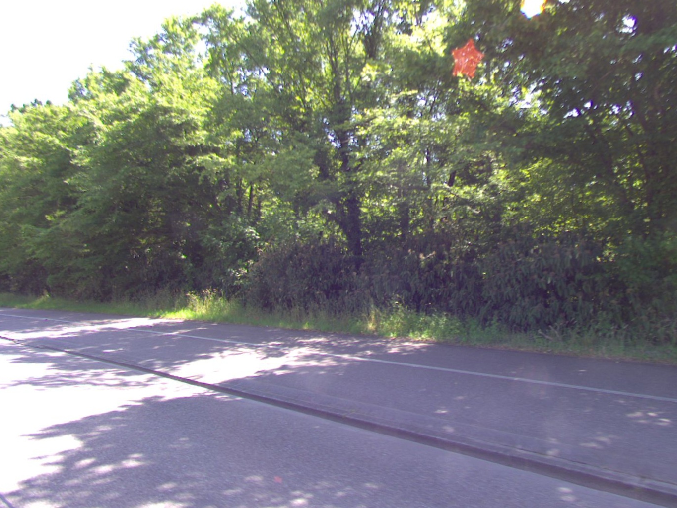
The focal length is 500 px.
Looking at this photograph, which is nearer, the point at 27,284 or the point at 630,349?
the point at 630,349

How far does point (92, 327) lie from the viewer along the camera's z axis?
16290 millimetres

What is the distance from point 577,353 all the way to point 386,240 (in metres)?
9.71

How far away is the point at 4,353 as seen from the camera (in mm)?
11344

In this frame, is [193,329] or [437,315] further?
[193,329]

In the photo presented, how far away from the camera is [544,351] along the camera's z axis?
8264 millimetres

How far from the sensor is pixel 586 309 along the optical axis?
9.91 metres

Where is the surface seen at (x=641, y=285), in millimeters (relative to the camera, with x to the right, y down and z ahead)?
(6962, 695, 11023)

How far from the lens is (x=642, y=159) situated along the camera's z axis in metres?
10.9

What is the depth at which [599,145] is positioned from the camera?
30.9ft

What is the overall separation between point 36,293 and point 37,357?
29.3m

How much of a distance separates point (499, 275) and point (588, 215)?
3.16 m

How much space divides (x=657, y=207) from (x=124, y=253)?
81.1ft

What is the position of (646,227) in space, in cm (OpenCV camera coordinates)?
(650, -55, 1014)

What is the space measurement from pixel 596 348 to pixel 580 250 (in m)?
2.36

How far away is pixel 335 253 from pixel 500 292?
6.62m

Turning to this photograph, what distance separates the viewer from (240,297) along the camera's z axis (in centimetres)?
1906

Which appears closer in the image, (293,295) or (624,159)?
(624,159)

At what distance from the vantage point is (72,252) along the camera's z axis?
2701 cm

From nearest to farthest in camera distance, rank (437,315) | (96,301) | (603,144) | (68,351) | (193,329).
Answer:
(603,144), (68,351), (437,315), (193,329), (96,301)

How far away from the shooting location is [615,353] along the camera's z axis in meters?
7.61

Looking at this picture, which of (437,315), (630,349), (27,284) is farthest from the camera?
(27,284)

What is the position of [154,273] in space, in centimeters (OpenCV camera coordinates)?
(-899, 94, 2474)
